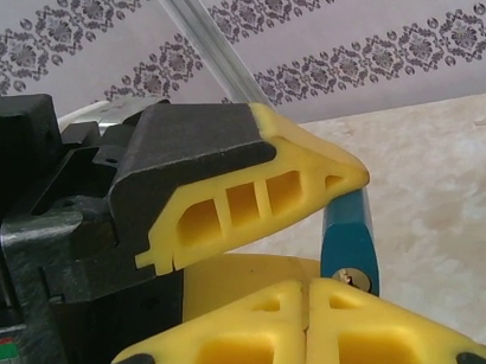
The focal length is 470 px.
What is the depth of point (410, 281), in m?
0.41
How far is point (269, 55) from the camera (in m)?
0.76
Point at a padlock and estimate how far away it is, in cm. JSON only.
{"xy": [346, 237], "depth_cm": 11.6}
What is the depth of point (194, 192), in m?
0.10
